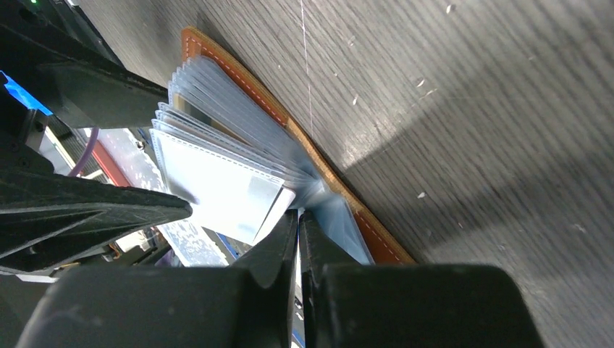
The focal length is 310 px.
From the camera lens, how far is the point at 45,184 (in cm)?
11.5

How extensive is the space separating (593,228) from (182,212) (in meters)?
0.147

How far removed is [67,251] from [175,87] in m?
0.098

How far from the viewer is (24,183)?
0.111 meters

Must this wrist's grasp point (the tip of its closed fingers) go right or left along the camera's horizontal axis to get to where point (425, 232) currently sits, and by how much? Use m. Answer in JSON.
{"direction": "right", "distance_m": 0.042}

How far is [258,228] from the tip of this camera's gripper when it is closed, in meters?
0.020

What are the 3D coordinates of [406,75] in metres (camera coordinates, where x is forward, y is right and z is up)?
(0.076, 0.025, 0.025)

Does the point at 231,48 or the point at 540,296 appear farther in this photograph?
the point at 231,48

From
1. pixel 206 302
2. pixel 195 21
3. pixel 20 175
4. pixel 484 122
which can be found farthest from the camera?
pixel 195 21

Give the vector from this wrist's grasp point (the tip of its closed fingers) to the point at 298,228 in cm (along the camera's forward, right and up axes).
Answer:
(-2.7, 0.1, -0.2)

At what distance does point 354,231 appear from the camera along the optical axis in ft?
0.392

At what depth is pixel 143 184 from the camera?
49.5 cm

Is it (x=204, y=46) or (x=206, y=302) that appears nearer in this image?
(x=206, y=302)

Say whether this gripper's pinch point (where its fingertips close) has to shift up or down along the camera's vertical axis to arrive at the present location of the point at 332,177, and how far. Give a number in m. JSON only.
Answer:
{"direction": "up", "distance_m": 0.018}

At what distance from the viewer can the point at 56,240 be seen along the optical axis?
0.486 ft

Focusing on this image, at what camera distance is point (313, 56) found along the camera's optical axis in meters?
0.095

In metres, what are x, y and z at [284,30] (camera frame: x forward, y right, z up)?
(0.098, -0.006, 0.046)

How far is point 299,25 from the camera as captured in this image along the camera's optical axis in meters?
0.092

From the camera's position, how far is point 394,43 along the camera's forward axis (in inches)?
2.91

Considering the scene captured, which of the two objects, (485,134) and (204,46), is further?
(204,46)

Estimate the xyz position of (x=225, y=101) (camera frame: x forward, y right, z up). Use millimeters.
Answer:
(123, -31, 30)

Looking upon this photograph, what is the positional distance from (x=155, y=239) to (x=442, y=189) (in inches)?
38.43

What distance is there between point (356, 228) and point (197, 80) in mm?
84

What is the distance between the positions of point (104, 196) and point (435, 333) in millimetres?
137

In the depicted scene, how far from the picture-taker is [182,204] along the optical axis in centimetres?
14.9

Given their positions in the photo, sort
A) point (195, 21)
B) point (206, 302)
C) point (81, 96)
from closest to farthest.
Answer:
point (206, 302)
point (195, 21)
point (81, 96)

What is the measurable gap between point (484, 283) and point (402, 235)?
0.259 feet
